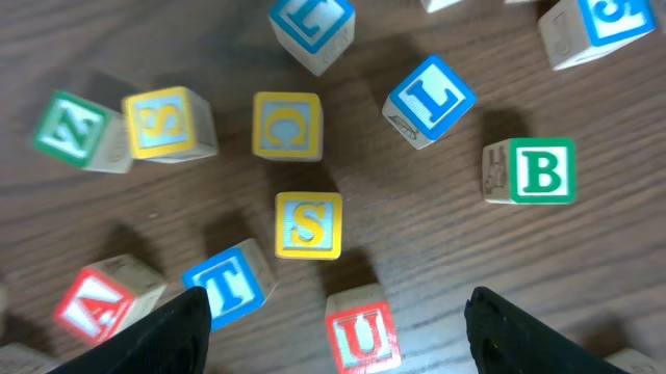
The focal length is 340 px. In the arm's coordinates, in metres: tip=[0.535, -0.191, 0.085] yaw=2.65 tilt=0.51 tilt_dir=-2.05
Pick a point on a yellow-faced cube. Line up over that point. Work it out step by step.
Yellow-faced cube: at (308, 219)
Spot straight below the gripper: (334, 258)
Gap right in the picture ≈ -0.012 m
Gap up in the picture ≈ 0.022 m
Picture right, in the arm's axes = (cos(yaw), sin(yaw)) = (cos(2.65), sin(2.65)) = (-0.882, 0.472)
Picture up, in the arm's axes = (-sin(yaw), cos(yaw)) = (-0.472, -0.882)
Move = gap right * picture right + gap up * picture up = -0.012 * (-0.882, 0.472) + 0.022 * (-0.472, -0.882) = (0.000, -0.025) m
Goal = tip + move = (0.535, -0.191) + (0.000, -0.025) = (0.535, -0.216) m
Distance to move = sqrt(0.000^2 + (-0.025)^2) = 0.025 m
Lined up already (within 0.02 m)? 0.025 >= 0.02, so no
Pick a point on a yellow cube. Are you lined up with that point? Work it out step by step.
Yellow cube: at (170, 114)
Spot straight below the gripper: (334, 258)
Gap right in the picture ≈ -0.077 m
Gap up in the picture ≈ 0.070 m
Picture right, in the arm's axes = (cos(yaw), sin(yaw)) = (cos(2.65), sin(2.65)) = (-0.882, 0.472)
Picture up, in the arm's axes = (-sin(yaw), cos(yaw)) = (-0.472, -0.882)
Move = gap right * picture right + gap up * picture up = -0.077 * (-0.882, 0.472) + 0.070 * (-0.472, -0.882) = (0.035, -0.098) m
Goal = tip + move = (0.535, -0.191) + (0.035, -0.098) = (0.570, -0.289) m
Distance to move = sqrt(0.035^2 + (-0.098)^2) = 0.104 m
Lined up (within 0.02 m)? 0.104 >= 0.02, so no
